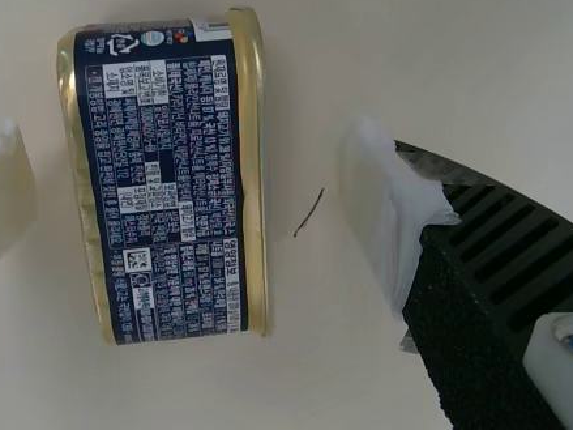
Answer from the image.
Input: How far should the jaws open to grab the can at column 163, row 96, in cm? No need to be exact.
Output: Approx. 5 centimetres.
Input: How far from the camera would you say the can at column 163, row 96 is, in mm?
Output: Approx. 123 millimetres.
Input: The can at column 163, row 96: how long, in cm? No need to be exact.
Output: Approx. 9 centimetres.
